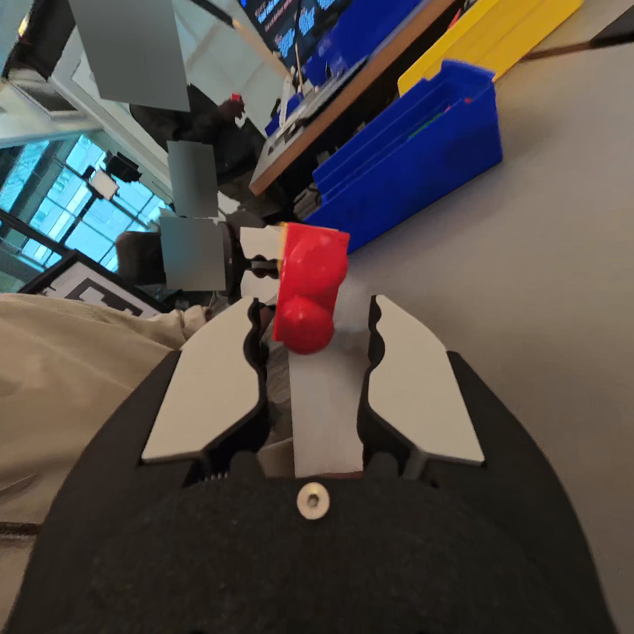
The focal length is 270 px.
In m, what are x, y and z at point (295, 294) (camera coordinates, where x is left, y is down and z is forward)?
(0.011, -0.011, 0.130)

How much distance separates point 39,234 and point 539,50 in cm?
185.6

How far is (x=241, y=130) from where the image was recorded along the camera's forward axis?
4.711ft

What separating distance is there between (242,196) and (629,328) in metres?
1.62

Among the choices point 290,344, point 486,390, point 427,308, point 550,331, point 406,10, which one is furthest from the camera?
point 406,10

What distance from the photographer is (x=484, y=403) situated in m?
0.07

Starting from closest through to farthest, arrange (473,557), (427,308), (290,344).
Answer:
(473,557) < (290,344) < (427,308)

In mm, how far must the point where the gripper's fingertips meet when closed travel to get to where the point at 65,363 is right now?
333

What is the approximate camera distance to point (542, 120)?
35.0cm

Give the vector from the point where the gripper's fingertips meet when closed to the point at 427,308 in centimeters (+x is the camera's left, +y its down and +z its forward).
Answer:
(-12.3, 0.0, 15.1)

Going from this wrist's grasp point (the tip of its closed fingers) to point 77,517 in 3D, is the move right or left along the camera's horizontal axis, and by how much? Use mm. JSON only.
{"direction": "left", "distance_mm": 45}

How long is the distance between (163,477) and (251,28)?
4.66 metres

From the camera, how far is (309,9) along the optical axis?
8.393 feet

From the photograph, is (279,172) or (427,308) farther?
(279,172)

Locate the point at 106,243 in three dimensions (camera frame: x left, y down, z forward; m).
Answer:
(3.328, -1.165, 4.198)

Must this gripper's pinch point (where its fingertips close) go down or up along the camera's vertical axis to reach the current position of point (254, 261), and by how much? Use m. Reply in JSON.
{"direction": "up", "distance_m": 0.041}

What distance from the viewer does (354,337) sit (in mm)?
344

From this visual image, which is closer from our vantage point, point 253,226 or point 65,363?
point 253,226

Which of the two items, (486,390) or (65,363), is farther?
(65,363)

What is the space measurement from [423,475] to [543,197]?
0.35m

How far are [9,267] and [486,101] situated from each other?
16.766 feet

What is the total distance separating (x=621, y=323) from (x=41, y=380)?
509 mm

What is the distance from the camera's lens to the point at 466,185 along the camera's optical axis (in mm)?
375

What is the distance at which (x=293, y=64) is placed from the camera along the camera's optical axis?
273.7cm

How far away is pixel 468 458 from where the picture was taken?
0.06 m

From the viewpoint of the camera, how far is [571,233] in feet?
0.79

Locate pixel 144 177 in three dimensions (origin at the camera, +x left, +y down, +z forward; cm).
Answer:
(270.4, -219.2, 416.9)
